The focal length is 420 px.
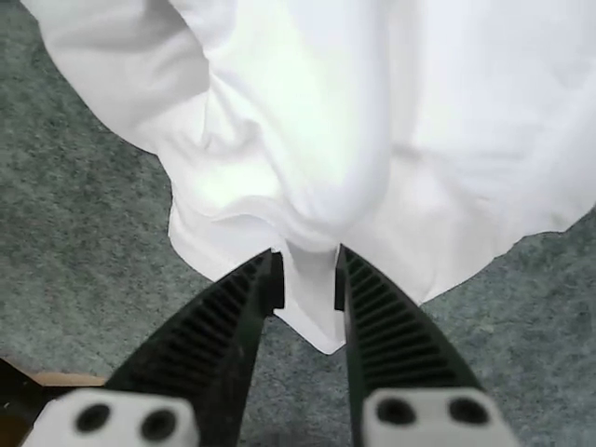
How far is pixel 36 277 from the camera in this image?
0.22 meters

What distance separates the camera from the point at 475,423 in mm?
71

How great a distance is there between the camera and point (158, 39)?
135 mm

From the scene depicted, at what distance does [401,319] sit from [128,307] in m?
0.17

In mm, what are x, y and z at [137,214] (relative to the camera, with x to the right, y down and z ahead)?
(-71, -1, 192)

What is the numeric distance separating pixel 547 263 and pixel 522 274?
0.01 m

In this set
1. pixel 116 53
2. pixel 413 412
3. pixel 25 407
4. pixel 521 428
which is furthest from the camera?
pixel 25 407

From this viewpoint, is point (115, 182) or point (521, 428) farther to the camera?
point (521, 428)

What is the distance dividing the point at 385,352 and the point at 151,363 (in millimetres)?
50

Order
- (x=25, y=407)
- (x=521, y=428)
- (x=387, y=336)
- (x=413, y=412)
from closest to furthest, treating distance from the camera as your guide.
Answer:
(x=413, y=412) < (x=387, y=336) < (x=521, y=428) < (x=25, y=407)

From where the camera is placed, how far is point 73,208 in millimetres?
193

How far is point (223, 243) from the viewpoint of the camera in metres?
0.17

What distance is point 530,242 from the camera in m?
0.18

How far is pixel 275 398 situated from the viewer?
0.827ft

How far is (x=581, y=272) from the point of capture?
185mm

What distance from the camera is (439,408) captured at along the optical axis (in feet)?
0.24

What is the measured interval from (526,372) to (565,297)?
0.171 feet

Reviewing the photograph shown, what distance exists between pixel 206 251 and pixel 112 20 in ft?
0.31

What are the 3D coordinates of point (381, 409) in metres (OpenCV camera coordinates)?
(0.016, 0.034, 0.076)

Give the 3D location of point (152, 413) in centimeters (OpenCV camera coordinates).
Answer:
(-2.5, 3.4, 7.4)

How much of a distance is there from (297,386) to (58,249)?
0.15 meters

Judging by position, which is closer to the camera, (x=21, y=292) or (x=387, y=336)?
(x=387, y=336)

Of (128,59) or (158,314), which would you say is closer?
(128,59)
